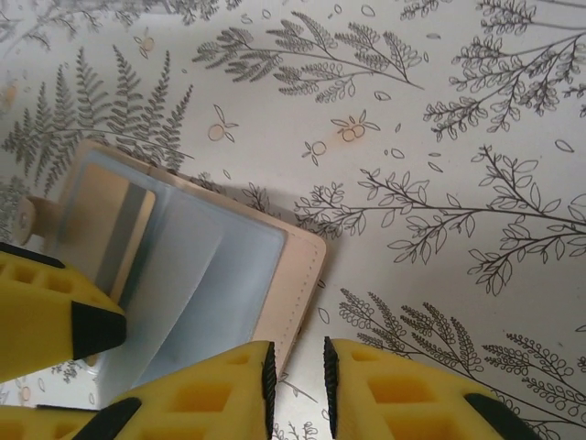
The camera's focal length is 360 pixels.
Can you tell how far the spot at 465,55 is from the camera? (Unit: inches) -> Somewhere near 4.9 in.
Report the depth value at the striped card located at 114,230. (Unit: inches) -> The striped card located at 114,230 sits about 6.6 in away.
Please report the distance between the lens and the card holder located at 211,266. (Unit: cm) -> I'd estimate 14.9 cm.
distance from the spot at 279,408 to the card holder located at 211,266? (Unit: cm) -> Roughly 6.2 cm.
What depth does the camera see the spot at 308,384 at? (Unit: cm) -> I'd say 13.2 cm.
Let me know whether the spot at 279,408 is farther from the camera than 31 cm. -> No.
